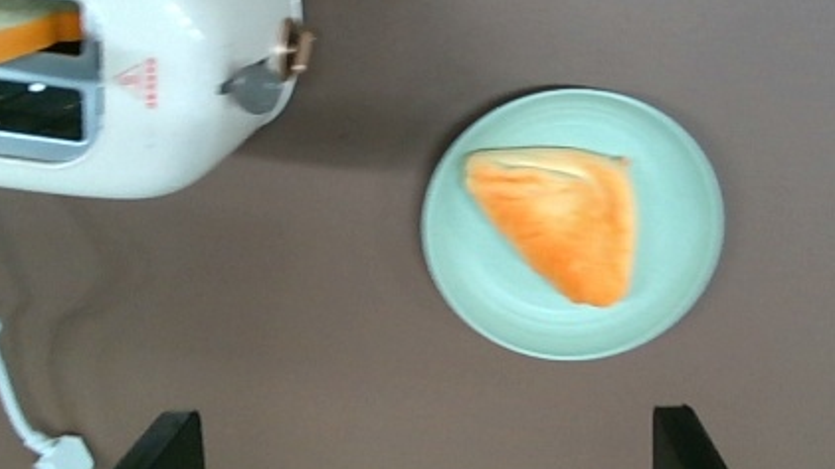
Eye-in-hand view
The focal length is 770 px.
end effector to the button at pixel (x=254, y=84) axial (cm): 21.6
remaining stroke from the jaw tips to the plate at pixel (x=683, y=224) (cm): 37.0
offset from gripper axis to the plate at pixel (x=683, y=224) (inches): 5.8 right; 2.1 down
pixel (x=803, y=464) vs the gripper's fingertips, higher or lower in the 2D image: lower
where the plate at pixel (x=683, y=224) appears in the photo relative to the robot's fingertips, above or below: above
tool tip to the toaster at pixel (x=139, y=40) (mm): 255
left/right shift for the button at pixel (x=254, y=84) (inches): 4.0 left
